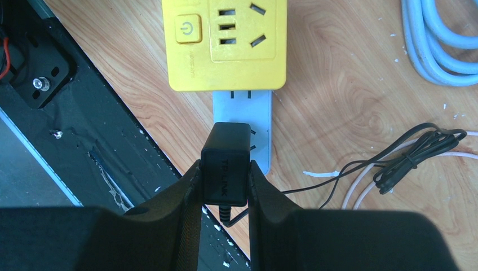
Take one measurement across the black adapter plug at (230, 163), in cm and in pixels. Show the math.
Actual span ≈ 2.6 cm
Endpoints: (200, 162), (249, 165)
Span in pixels = √((249 - 200)² + (165 - 162)²) = 49 px
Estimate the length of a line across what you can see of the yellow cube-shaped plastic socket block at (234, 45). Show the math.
Actual span ≈ 5.7 cm
Endpoints: (166, 45), (286, 45)
Span in pixels = 286 - 166 = 120 px
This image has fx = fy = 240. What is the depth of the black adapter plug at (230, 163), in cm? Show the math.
Distance = focal length · actual span / span in pixels = 240 · 2.6 / 49 = 12.7 cm
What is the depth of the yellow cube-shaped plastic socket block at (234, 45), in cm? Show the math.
Distance = focal length · actual span / span in pixels = 240 · 5.7 / 120 = 11.4 cm
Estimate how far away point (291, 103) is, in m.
0.198
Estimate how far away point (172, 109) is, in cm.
22.1
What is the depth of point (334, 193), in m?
0.208
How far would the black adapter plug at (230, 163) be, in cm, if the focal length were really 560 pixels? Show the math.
Distance = focal length · actual span / span in pixels = 560 · 2.6 / 49 = 29.7 cm
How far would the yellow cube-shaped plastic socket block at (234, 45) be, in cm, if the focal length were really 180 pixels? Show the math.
Distance = focal length · actual span / span in pixels = 180 · 5.7 / 120 = 8.6 cm
